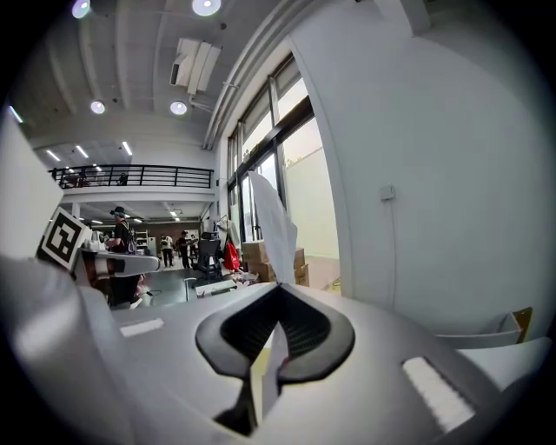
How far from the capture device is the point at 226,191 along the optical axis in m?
3.83

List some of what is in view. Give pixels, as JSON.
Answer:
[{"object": "sheet", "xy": [274, 222]}]

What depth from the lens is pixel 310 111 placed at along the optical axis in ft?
4.45

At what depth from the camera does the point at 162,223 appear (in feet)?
15.45

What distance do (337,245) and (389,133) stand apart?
3.343 ft

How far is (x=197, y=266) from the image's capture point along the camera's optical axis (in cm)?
224.8

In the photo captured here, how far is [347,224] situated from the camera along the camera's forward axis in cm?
83.6

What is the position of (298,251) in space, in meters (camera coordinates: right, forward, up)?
(0.185, 1.253, -0.330)

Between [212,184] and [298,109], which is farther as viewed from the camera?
[212,184]

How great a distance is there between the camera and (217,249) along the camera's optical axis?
99.74 inches

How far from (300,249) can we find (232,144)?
13.723 feet

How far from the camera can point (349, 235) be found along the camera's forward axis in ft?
2.71

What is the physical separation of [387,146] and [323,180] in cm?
74.7

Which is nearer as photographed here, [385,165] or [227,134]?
[385,165]

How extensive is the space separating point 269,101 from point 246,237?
292.7cm

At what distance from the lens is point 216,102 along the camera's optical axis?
268.3 centimetres

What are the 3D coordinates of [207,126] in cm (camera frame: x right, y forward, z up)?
(-291.5, 423.8, 369.5)
